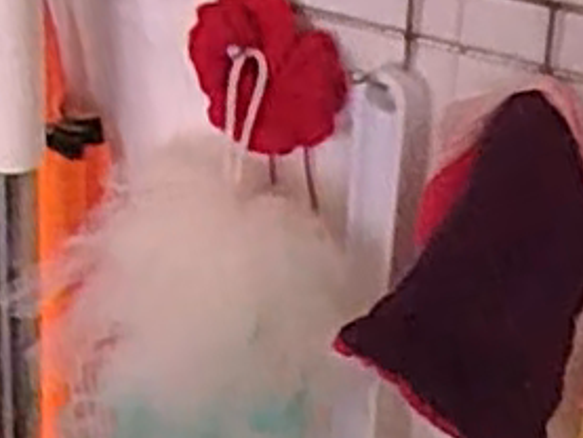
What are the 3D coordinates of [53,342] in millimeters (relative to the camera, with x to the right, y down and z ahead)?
(-116, 61, 669)

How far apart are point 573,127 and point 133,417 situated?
0.263 metres

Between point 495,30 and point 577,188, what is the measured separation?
0.265ft

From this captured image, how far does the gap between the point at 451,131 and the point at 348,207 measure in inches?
2.40

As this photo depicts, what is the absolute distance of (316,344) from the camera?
0.625 meters

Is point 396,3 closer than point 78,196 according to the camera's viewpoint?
Yes

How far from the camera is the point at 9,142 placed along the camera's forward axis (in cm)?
72.7

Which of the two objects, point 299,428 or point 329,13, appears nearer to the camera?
point 329,13

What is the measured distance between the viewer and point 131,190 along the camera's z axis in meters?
0.652

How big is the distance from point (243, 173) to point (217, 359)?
8.9 cm

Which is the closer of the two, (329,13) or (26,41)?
(329,13)

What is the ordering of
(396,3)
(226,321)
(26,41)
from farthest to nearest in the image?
1. (26,41)
2. (226,321)
3. (396,3)

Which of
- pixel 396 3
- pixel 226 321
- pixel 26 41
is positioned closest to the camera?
pixel 396 3

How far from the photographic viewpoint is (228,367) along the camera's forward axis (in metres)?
0.640

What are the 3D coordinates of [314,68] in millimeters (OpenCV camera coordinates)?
(11, -68, 602)

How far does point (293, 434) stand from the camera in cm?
67.8

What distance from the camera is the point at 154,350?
0.648 meters

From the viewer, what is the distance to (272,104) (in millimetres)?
613

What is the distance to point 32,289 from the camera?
65.2cm

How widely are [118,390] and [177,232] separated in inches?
3.41

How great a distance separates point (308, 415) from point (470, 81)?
19.7cm

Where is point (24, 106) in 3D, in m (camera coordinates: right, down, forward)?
(-0.139, -0.059, 0.711)

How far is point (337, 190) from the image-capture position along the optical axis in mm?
619
